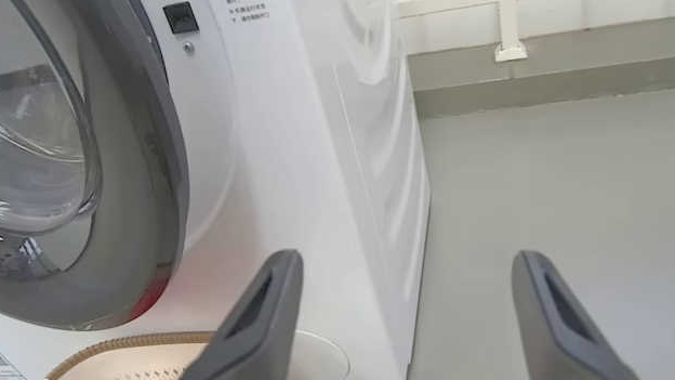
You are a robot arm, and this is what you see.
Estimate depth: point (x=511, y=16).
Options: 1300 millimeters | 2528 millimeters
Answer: 1300 millimeters
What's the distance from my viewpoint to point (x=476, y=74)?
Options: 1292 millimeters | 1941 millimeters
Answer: 1292 millimeters
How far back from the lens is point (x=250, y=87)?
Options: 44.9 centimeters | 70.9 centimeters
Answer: 44.9 centimeters
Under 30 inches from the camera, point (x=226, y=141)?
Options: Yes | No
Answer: Yes
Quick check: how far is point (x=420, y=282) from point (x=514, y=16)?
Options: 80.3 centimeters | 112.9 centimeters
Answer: 80.3 centimeters
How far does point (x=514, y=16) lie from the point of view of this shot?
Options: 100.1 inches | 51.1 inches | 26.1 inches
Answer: 51.1 inches
